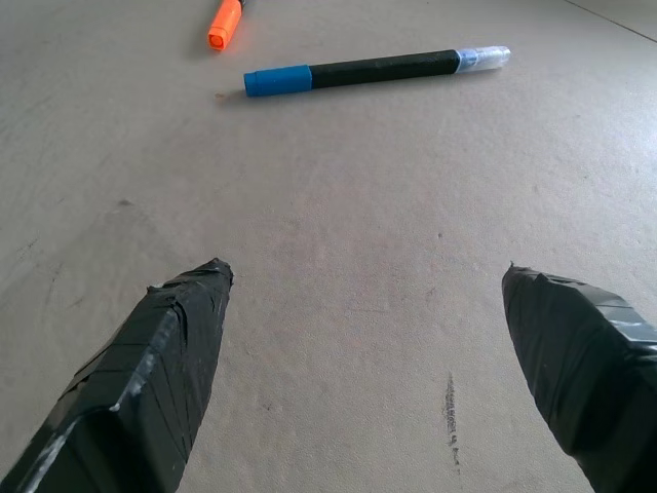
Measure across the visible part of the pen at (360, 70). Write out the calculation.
Physical size ≈ 14.2 cm
Opposite edges: (244, 85), (509, 53)
Size in pixels = √((509 − 244)² + (85 − 53)²) = 267 px
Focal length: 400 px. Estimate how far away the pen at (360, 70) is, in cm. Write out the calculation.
Distance from the camera = focal length × physical size / size in pixels = 400 × 14.2 / 267 = 21.3 cm
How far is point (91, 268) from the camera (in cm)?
14.7
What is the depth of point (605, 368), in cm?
6.4
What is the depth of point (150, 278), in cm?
14.5
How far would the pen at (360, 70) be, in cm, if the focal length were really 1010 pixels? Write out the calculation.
Distance from the camera = focal length × physical size / size in pixels = 1010 × 14.2 / 267 = 53.7 cm
